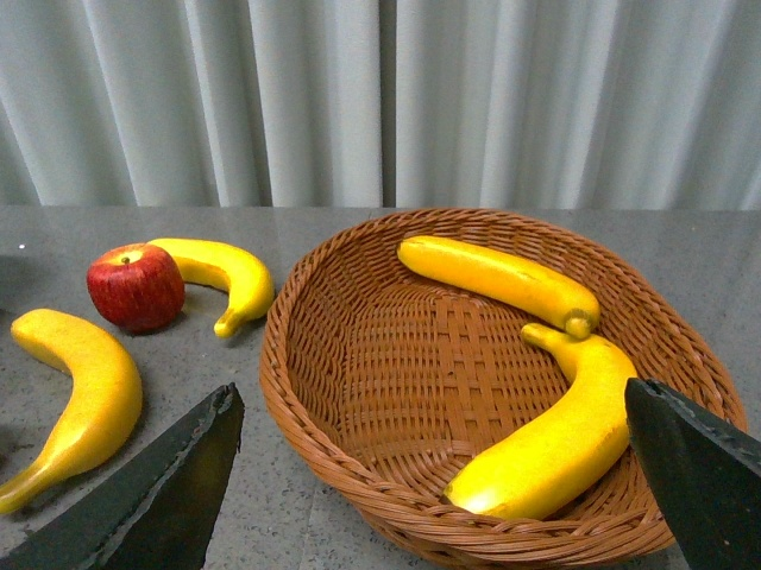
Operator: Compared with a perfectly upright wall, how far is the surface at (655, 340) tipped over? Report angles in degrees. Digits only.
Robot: 24
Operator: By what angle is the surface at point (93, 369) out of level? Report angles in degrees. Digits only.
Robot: 4
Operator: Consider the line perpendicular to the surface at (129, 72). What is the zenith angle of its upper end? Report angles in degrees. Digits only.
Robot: 86
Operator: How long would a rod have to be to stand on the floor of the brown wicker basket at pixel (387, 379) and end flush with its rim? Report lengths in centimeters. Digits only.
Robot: 5.6
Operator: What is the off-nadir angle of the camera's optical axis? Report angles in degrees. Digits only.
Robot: 61
